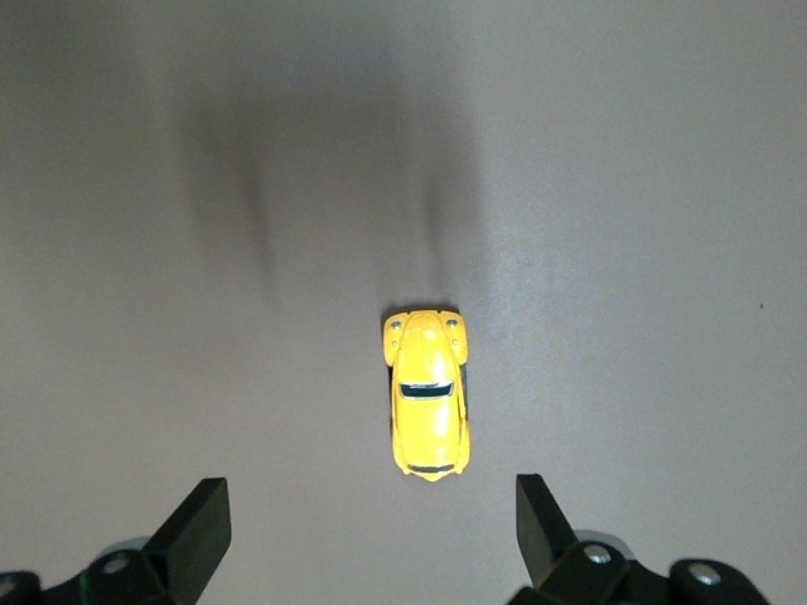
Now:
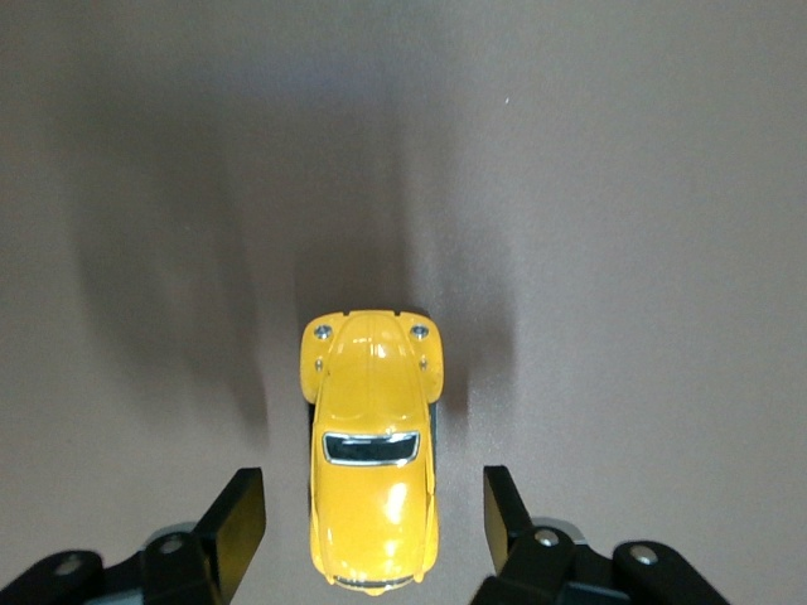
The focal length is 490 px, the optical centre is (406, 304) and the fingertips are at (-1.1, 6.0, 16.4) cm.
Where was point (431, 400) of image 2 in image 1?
[461, 362]
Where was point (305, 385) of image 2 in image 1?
[387, 355]
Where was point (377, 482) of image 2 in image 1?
[431, 408]
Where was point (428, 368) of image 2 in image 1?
[458, 344]
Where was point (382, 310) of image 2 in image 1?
[430, 310]
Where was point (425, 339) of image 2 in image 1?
[455, 327]
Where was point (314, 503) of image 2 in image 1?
[395, 423]
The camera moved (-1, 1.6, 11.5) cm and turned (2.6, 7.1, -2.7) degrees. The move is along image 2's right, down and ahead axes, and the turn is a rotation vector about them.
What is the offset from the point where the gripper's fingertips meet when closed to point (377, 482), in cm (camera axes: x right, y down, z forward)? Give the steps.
Match in image 1: (431, 408)
Lens distortion: small
Corrected for the turn = (431, 408) rotated by (-2.6, -7.1, 2.7) degrees = (365, 431)
Shift in y = 431 − 482 = -51 px
Pixels from centre = 431 − 304 = 127 px
Depth = (focal length × move down − pixels from centre × move ahead) / shift = (490 × 1.6 − 127 × 11.5) / (-51) = (784 − 1460.5) / (-51) = -676.5 / (-51) = 13.3 cm
Right of the camera = (x − centre x) × depth / focal length = (377 − 406) × 13.3 / 490 = -0.8 cm
Down from the camera = (y − centre y) × depth / focal length = (482 − 304) × 13.3 / 490 = 4.8 cm
Offset = (right, down, depth) − fingertips = (-0.8, 4.8, 13.3) − (-1.1, 6.0, 16.4) = (0.3, -1.2, -3.1) cm
Between the fingers? maybe
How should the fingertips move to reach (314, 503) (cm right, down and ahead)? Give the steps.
Match in image 1: (395, 423)
Lens distortion: small
Corrected for the turn = (395, 423) rotated by (-2.6, -7.1, 2.7) degrees = (327, 446)
Shift in y = 446 − 503 = -57 px
Pixels from centre = 446 − 304 = 142 px
Depth = (focal length × move down − pixels from centre × move ahead) / shift = (490 × 1.6 − 142 × 11.5) / (-57) = (784 − 1633) / (-57) = -849 / (-57) = 14.9 cm
Right of the camera = (x − centre x) × depth / focal length = (314 − 406) × 14.9 / 490 = -2.8 cm
Down from the camera = (y − centre y) × depth / focal length = (503 − 304) × 14.9 / 490 = 6.1 cm
Offset = (right, down, depth) − fingertips = (-2.8, 6.1, 14.9) − (-1.1, 6.0, 16.4) = (-1.7, 0.1, -1.5) cm
Between the fingers? yes
